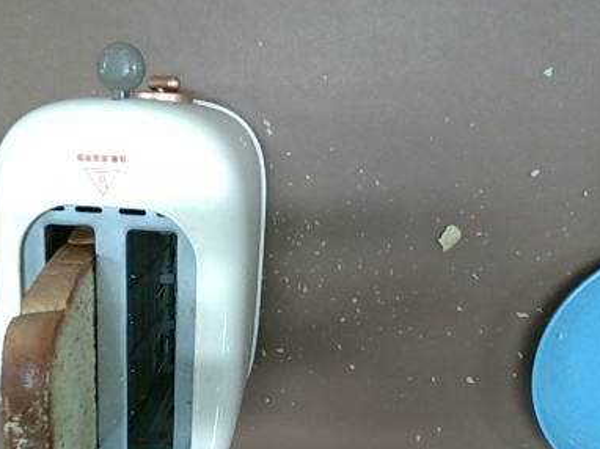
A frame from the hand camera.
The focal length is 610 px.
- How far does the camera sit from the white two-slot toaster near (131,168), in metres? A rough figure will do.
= 0.29
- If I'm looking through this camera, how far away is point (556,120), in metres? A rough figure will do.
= 0.44
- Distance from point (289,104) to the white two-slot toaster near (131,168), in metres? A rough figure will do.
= 0.18
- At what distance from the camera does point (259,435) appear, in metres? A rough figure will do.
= 0.49
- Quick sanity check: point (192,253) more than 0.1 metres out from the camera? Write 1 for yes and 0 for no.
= 1
